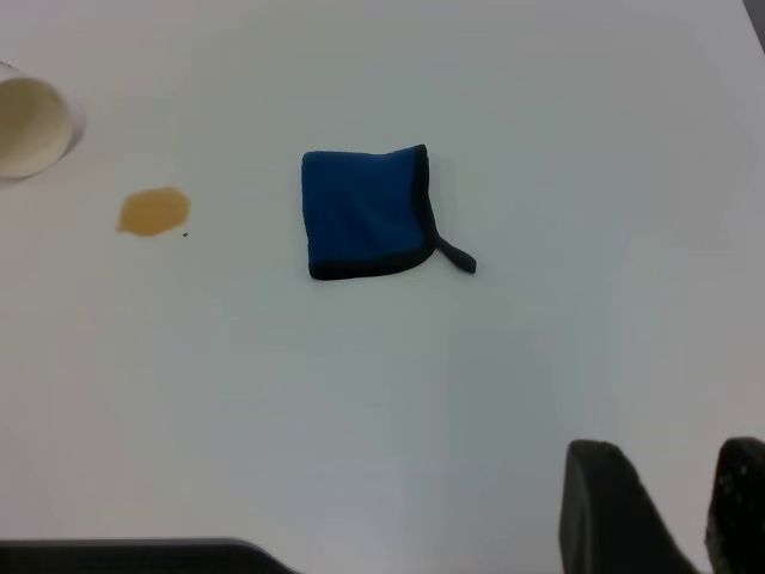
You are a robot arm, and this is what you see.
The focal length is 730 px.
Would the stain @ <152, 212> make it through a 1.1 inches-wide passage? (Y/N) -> N
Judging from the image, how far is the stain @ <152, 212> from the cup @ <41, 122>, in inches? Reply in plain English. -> 5 inches
